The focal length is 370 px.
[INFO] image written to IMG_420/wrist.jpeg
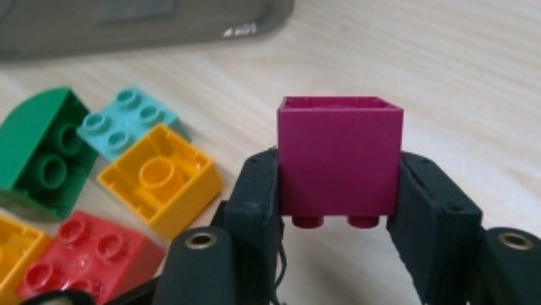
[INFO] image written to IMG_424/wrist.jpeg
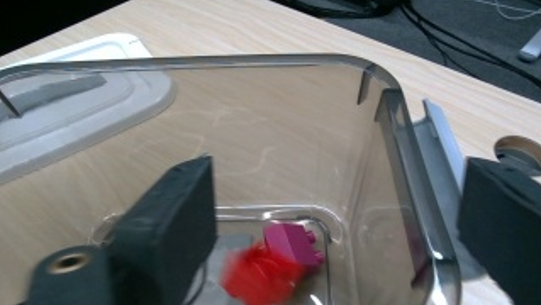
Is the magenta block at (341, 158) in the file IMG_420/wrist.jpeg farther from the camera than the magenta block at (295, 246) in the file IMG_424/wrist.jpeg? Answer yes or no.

No

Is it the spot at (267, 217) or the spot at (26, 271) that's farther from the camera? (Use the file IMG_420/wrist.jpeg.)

The spot at (26, 271)

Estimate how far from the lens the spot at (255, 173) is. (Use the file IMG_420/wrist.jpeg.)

3.5 inches

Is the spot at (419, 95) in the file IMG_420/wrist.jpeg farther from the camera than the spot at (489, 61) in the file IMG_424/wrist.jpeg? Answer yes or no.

No

